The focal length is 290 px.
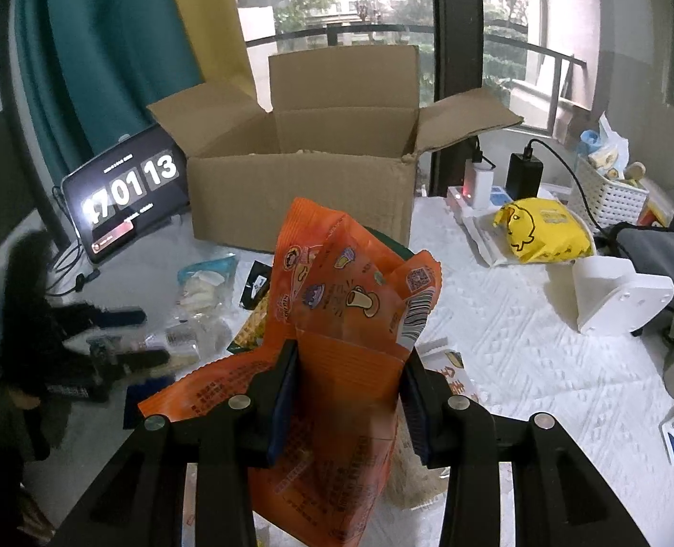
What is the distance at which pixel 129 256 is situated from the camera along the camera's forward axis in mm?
397

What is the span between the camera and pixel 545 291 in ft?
0.90

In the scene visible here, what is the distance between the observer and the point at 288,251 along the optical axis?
0.426 ft

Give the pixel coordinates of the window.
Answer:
(361,1)

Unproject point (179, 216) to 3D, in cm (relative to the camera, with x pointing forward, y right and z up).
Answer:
(44.6, -27.1, 9.6)

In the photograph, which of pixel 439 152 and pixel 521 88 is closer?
pixel 439 152

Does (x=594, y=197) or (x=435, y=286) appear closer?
(x=435, y=286)

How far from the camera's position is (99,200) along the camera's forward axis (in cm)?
37.6

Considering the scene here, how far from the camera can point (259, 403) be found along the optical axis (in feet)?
0.25

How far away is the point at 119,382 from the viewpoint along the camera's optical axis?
155mm

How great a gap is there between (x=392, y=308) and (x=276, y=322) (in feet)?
0.17

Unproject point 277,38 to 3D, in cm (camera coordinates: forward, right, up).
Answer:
(139.5, -39.2, 148.4)

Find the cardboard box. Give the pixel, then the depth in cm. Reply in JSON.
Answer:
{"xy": [303, 187], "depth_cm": 28.5}

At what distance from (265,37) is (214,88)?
1581 mm

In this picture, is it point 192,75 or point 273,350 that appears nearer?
point 273,350

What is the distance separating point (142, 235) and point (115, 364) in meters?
0.35

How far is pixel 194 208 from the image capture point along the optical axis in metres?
0.34

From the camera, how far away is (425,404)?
75 millimetres

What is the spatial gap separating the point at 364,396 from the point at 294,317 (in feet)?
0.13

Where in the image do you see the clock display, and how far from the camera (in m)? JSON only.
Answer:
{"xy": [128, 192], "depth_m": 0.403}
